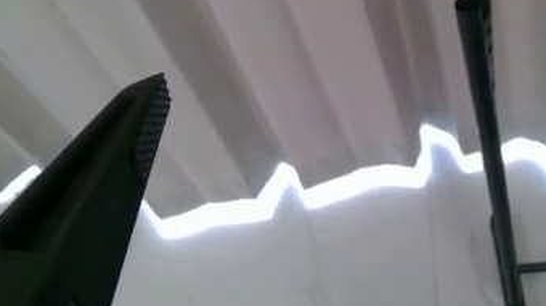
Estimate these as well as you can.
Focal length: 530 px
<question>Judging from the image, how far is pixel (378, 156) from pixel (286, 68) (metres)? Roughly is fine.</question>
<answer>0.34 metres</answer>
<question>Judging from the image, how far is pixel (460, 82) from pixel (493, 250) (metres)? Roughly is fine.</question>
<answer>0.36 metres</answer>
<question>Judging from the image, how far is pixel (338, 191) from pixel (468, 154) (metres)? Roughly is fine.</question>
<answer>0.32 metres</answer>
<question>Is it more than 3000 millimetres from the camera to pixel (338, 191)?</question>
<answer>no</answer>
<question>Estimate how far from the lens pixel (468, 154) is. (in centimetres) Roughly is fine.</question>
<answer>120 centimetres</answer>
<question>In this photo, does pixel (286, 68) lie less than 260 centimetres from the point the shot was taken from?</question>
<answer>yes</answer>
